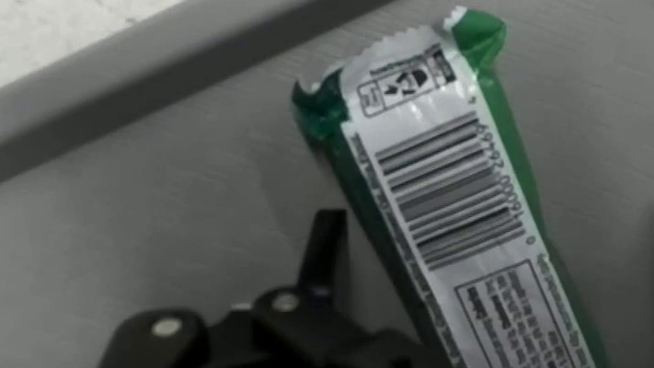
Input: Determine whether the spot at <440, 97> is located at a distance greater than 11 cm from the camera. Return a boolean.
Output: True
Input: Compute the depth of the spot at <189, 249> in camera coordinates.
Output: 18.8 cm.
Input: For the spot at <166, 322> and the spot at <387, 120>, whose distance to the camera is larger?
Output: The spot at <387, 120>.
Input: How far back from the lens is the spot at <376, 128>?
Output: 15.2 cm.
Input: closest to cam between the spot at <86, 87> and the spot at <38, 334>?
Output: The spot at <86, 87>.
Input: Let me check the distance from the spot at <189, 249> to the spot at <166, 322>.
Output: 7.6 cm.
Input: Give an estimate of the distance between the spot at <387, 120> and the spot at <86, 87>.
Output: 6.9 cm.
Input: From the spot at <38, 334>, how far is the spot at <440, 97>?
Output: 13.0 cm.
